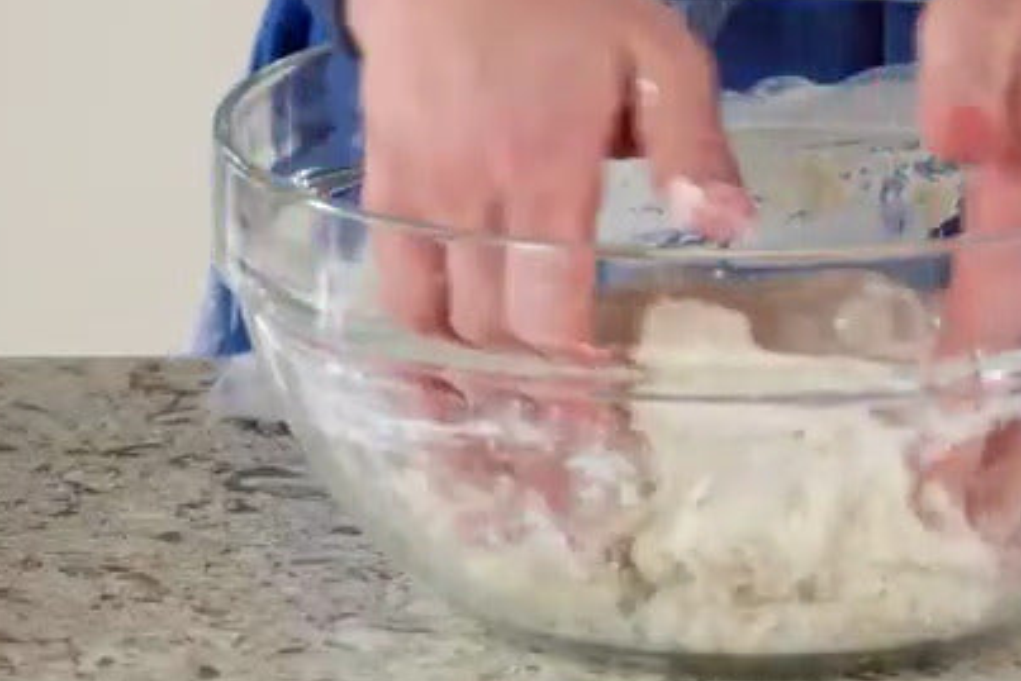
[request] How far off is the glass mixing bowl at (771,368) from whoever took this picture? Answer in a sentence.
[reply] The depth is 982 mm.
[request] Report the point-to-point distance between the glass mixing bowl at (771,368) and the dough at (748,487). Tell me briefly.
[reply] roughly 31 mm
